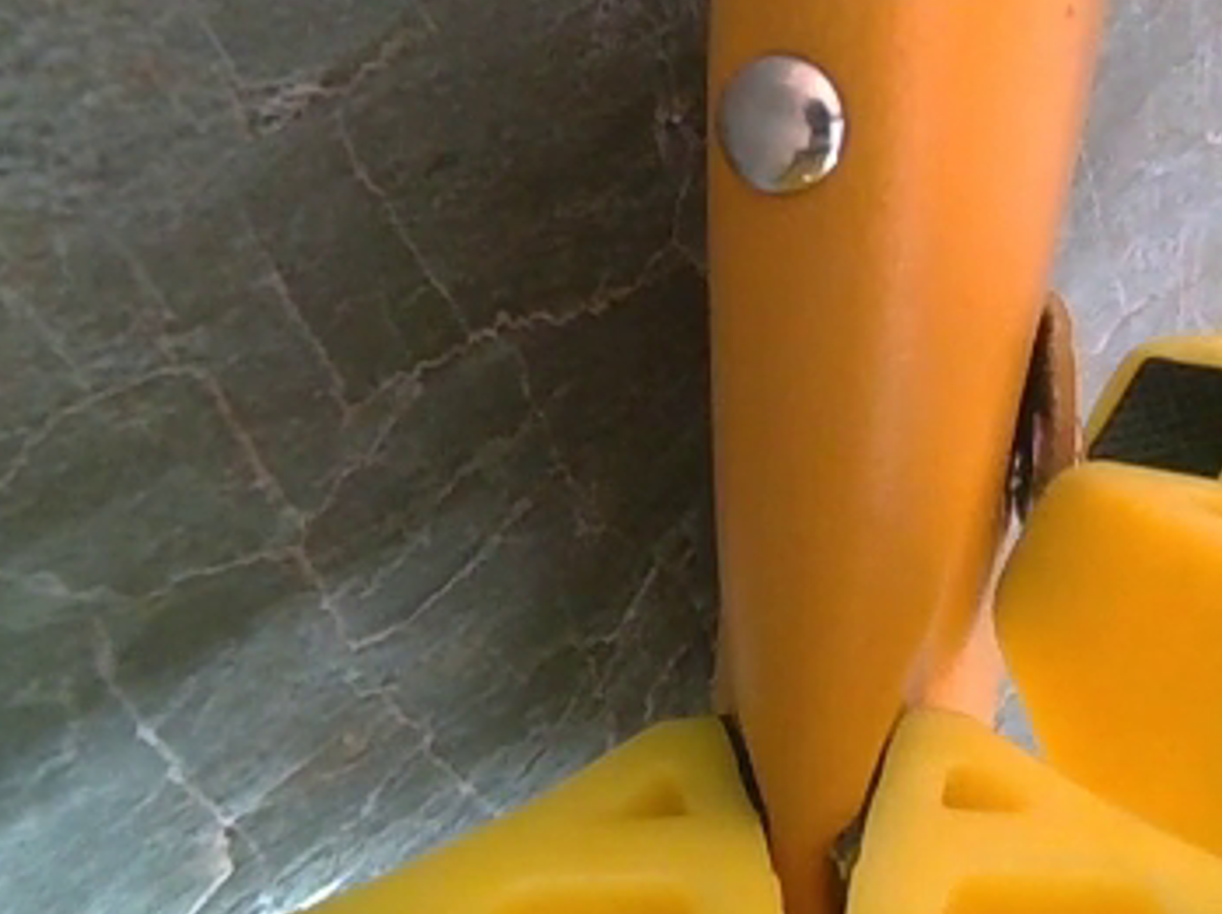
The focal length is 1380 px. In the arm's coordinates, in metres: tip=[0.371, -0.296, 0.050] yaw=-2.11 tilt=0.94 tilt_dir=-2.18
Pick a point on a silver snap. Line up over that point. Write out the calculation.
Silver snap: pixel (782, 120)
Where the gripper would land: (462, 595)
Error right in the image ≈ 0.001 m
Error up in the image ≈ 0.049 m
Image right, in the arm's axes = (cos(yaw), sin(yaw)) = (cos(-2.11), sin(-2.11)) = (-0.513, -0.858)
Image up, in the arm's axes = (-sin(yaw), cos(yaw)) = (0.858, -0.513)
Move = error right · image right + error up · image up = 0.001 · (-0.513, -0.858) + 0.049 · (0.858, -0.513) = (0.042, -0.026) m
Target = tip + move = (0.371, -0.296) + (0.042, -0.026) = (0.413, -0.322) m
Length of the move = √(0.042² + (-0.026)²) = 0.049 m
Already lined up (within 0.02 m)? 0.049 ≥ 0.02, so no
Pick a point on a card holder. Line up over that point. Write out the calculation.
Card holder: pixel (894, 358)
Where the gripper would land: (462, 595)
Error right in the image ≈ 0.001 m
Error up in the image ≈ 0.037 m
Image right, in the arm's axes = (cos(yaw), sin(yaw)) = (cos(-2.11), sin(-2.11)) = (-0.513, -0.858)
Image up, in the arm's axes = (-sin(yaw), cos(yaw)) = (0.858, -0.513)
Move = error right · image right + error up · image up = 0.001 · (-0.513, -0.858) + 0.037 · (0.858, -0.513) = (0.031, -0.020) m
Target = tip + move = (0.371, -0.296) + (0.031, -0.020) = (0.402, -0.316) m
Length of the move = √(0.031² + (-0.020)²) = 0.037 m
Already lined up (within 0.02 m)? 0.037 ≥ 0.02, so no
